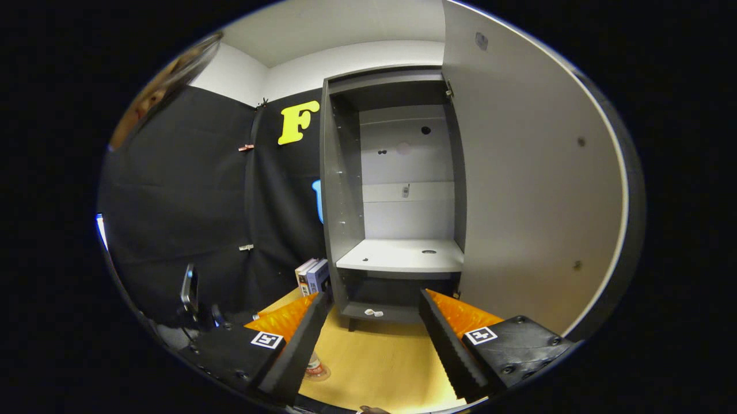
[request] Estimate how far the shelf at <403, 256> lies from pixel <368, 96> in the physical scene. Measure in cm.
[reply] 56.6 centimetres
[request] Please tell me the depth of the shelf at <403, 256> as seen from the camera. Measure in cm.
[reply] 49.2 centimetres
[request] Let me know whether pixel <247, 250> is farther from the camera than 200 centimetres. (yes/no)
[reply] no
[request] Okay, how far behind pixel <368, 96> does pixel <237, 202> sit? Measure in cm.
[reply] 40.7 centimetres
